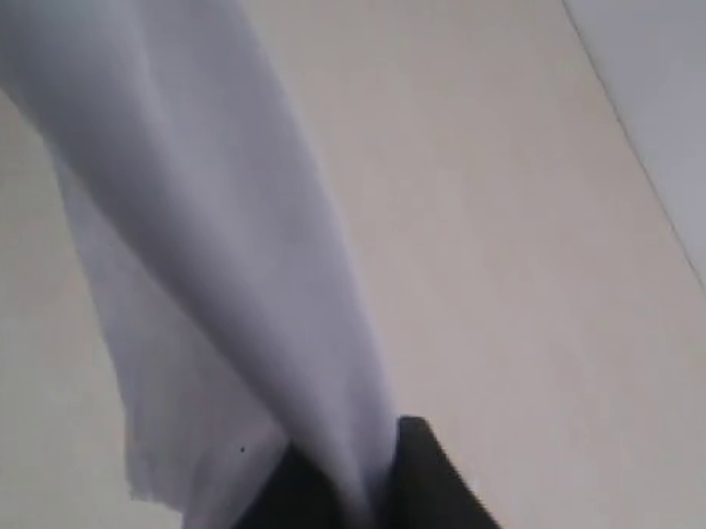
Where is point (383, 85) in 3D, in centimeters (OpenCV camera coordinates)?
(2.1, -12.4, 52.5)

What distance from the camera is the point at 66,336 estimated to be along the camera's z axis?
0.409 metres

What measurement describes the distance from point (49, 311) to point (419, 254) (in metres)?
0.228

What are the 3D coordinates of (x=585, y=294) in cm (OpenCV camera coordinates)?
(16.7, 2.1, 54.3)

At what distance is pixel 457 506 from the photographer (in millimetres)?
89

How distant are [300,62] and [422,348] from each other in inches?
8.07

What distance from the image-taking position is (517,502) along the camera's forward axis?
481 mm

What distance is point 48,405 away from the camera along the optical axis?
0.401 m

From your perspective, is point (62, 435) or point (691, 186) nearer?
point (62, 435)

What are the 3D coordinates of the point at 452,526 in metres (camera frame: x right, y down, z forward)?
(0.011, 0.029, 0.084)

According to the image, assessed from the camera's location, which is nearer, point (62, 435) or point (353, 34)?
point (62, 435)

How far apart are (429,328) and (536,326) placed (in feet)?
0.268

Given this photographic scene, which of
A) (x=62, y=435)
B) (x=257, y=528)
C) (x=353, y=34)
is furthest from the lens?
(x=353, y=34)

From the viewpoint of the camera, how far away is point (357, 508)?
3.73 inches

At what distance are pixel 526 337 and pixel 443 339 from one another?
64 millimetres

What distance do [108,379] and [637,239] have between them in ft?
1.280

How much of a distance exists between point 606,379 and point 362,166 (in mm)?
226

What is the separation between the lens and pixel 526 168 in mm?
554

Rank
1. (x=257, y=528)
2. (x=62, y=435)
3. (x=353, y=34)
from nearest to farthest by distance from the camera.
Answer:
(x=257, y=528) → (x=62, y=435) → (x=353, y=34)

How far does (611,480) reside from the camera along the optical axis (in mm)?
510

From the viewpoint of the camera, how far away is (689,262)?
1.878 ft

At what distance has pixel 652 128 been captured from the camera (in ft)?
1.827
